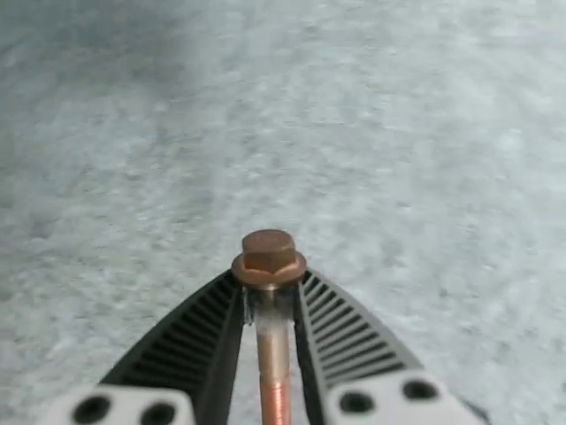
Estimate the true distance between the grey mat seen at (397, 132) and the bolt seen at (270, 256). Use centimetres.
=> 13.8
To pick up the bolt, how wide is it across? Use centimetres.
=> 1.9
